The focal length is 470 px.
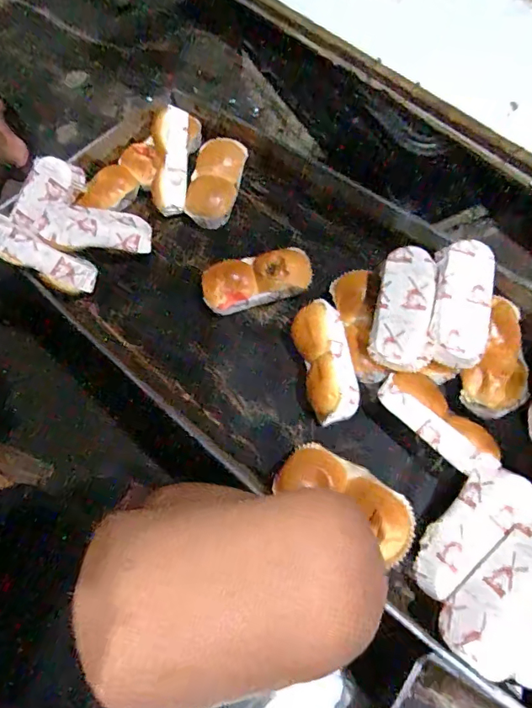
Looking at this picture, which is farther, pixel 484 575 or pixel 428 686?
pixel 428 686

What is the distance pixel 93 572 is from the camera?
29.0cm

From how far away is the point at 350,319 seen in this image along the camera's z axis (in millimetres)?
589

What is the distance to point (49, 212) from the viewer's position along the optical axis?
610 millimetres

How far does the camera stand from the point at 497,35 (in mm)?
771

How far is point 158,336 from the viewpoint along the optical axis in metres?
0.641

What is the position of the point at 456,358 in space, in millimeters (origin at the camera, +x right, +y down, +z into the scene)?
(204, 5, 503)

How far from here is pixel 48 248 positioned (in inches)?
23.93

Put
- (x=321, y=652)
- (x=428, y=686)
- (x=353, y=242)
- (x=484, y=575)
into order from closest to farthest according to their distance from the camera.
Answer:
(x=321, y=652)
(x=484, y=575)
(x=428, y=686)
(x=353, y=242)

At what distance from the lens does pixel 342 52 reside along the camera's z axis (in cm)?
64.5

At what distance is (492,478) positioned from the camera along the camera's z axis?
0.462 meters

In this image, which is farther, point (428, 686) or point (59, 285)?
point (59, 285)

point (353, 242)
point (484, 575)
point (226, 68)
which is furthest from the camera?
point (226, 68)

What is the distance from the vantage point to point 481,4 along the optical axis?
2.441ft

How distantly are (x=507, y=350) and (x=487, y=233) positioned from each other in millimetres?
143

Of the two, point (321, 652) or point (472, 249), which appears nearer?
point (321, 652)

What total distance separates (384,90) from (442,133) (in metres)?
0.102

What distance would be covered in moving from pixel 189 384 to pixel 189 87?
0.645 metres

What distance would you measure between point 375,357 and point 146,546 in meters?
0.331

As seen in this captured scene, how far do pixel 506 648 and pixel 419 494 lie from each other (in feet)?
0.566

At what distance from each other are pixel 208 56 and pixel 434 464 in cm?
79.1

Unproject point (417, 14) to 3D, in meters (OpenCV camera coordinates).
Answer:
(0.261, -0.587, 0.812)

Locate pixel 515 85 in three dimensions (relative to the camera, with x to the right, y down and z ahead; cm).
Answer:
(43.6, -47.0, 82.1)
